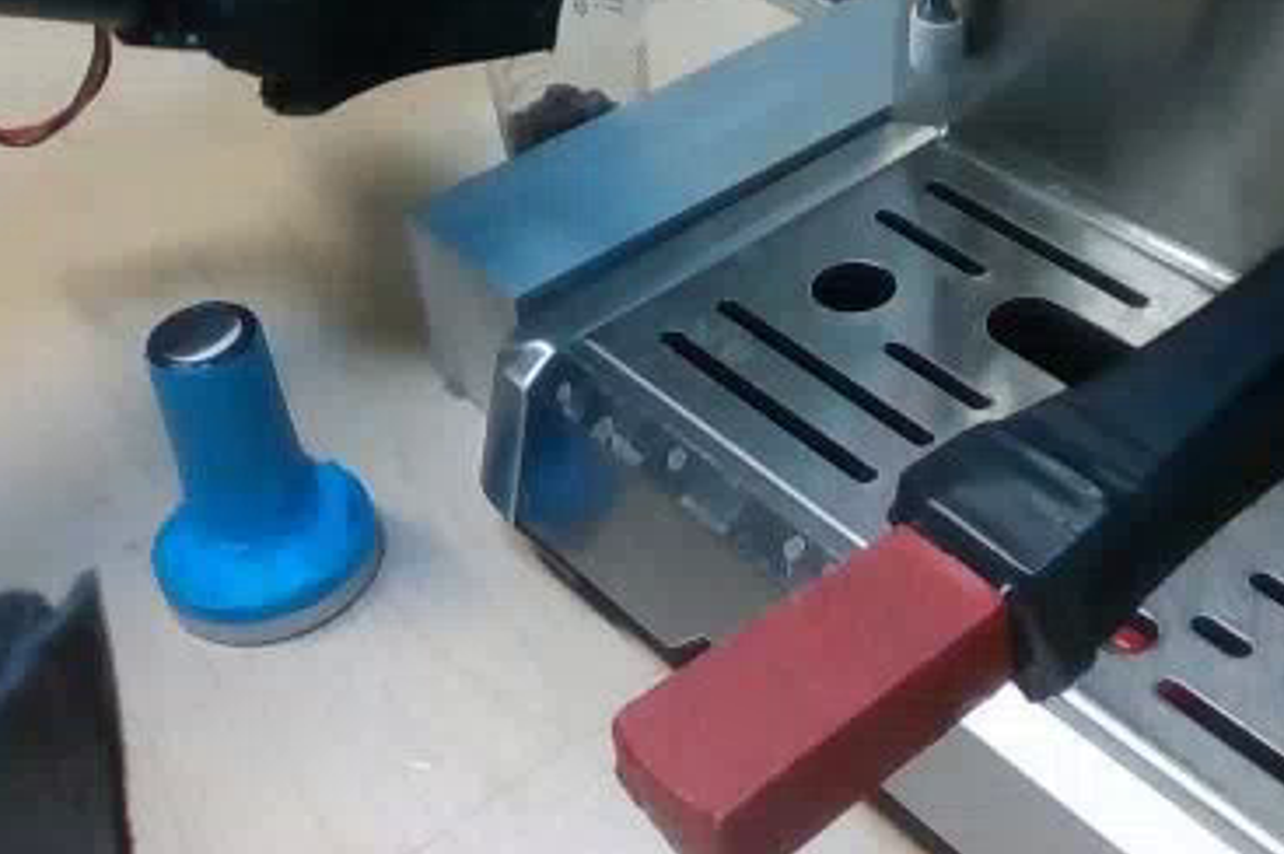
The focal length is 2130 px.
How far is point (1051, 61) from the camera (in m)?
0.48
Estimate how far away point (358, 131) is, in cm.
65.4
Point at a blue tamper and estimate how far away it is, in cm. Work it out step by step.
Position in the image: (271, 544)
Opposite edges: (147, 356), (317, 625)
Size in pixels = sqrt((317 - 147)^2 + (625 - 356)^2) = 318 px
True size: about 7.3 cm
Distance = focal length * true size / size in pixels = 2130 * 7.3 / 318 = 48.9 cm
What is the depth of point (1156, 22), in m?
0.45
